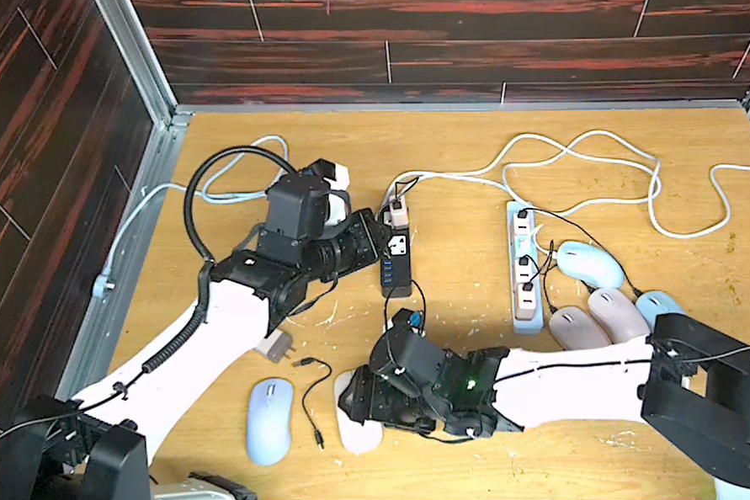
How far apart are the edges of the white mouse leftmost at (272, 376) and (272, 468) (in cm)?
11.5
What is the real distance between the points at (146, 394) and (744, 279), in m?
0.886
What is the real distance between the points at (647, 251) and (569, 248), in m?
0.151
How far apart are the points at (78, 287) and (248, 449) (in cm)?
39.9
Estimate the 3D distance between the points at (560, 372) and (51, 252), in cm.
76.3
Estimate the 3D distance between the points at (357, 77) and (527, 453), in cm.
71.9
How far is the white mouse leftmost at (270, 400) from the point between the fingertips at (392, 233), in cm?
27.9
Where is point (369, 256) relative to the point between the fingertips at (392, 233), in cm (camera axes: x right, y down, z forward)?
-2.2, 1.6, -10.5
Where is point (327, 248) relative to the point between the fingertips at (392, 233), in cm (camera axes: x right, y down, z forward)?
-6.7, 0.3, -13.6
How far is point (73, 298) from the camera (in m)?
0.960
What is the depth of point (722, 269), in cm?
99.7
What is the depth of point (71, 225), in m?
0.956
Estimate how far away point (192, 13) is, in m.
1.078
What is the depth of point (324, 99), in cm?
124.0
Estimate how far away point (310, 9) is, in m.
1.065
